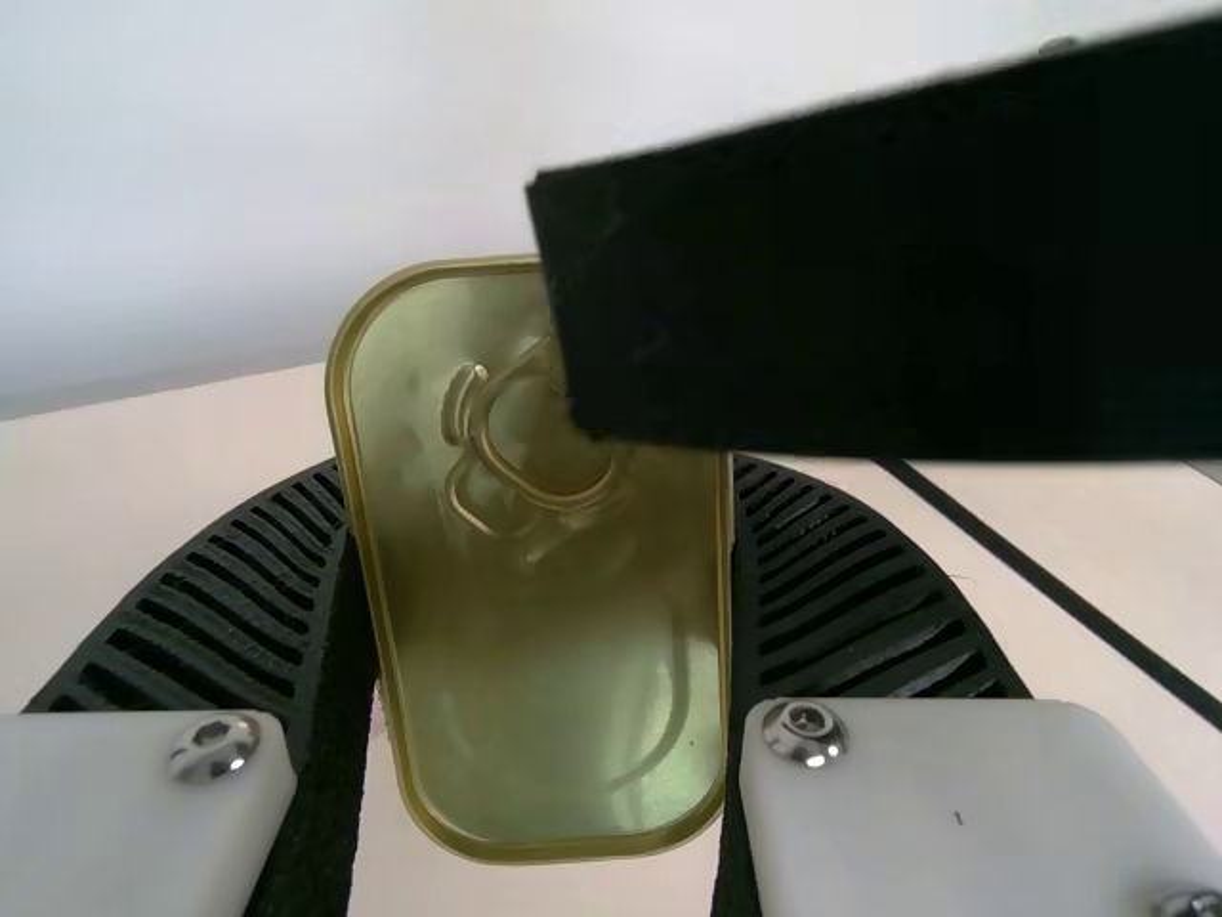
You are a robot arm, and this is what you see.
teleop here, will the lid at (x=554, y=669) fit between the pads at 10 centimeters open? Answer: yes
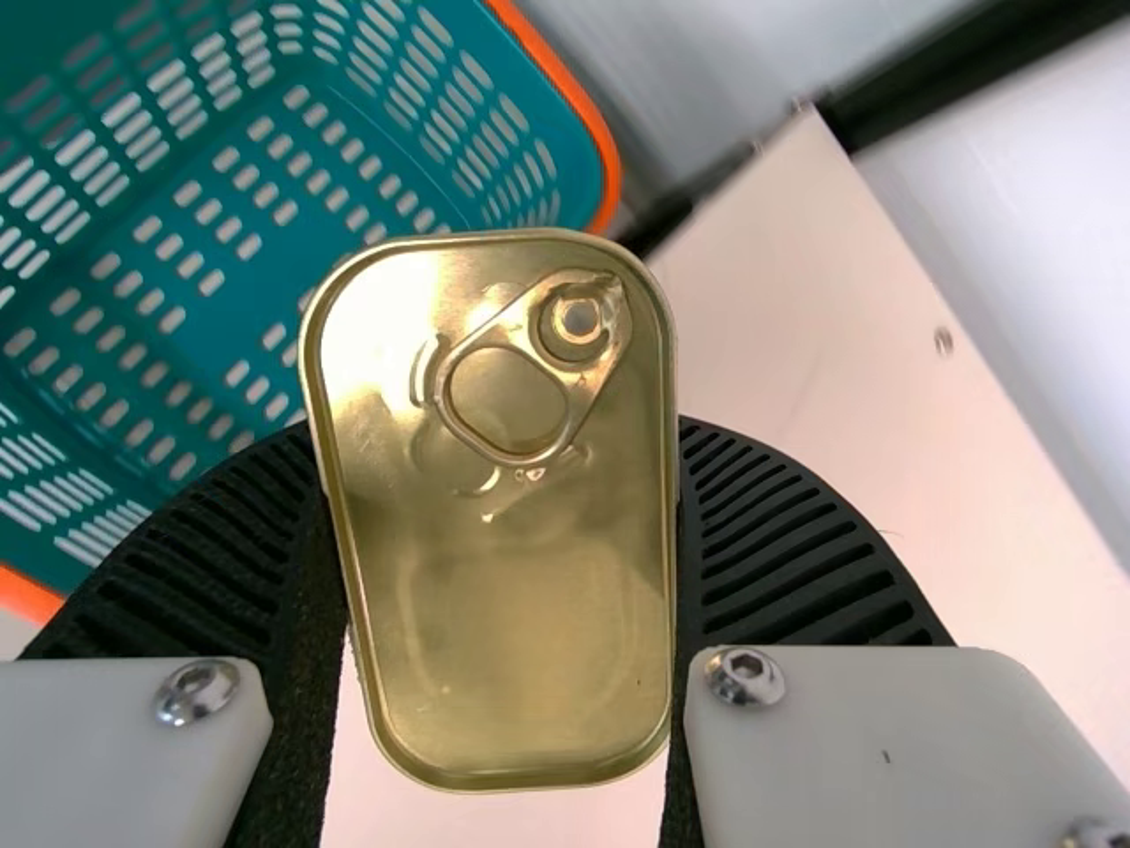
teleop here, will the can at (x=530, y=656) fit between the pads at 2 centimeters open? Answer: no
